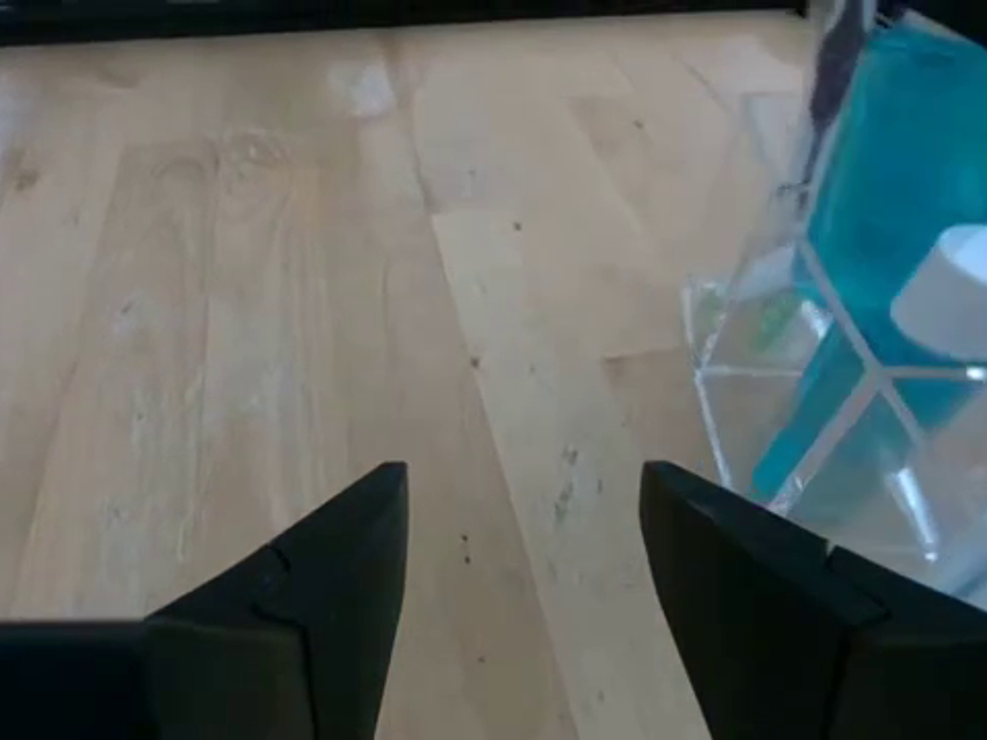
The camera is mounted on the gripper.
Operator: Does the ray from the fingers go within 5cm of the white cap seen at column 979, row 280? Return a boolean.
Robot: false
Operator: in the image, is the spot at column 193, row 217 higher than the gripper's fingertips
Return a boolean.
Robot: true
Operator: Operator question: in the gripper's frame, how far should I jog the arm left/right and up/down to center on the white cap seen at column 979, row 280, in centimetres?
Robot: right 9.1cm, up 2.8cm
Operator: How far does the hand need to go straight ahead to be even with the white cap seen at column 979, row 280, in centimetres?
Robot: 3.1cm
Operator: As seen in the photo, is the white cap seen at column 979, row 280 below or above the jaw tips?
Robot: above
